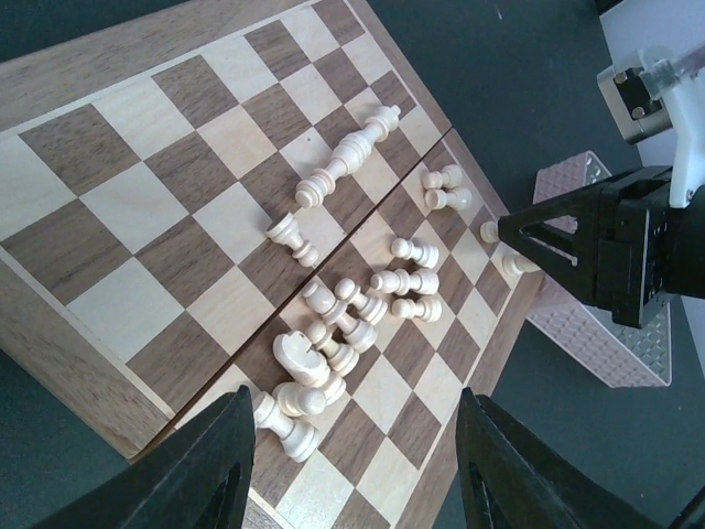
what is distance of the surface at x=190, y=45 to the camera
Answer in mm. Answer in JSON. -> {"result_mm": 211}
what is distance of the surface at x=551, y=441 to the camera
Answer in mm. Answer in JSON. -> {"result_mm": 348}
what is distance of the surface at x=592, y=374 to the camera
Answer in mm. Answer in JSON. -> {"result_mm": 412}
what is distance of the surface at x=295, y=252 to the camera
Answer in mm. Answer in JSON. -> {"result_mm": 211}
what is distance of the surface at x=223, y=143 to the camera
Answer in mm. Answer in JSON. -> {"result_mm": 208}
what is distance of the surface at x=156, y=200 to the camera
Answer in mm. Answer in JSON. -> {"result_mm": 184}
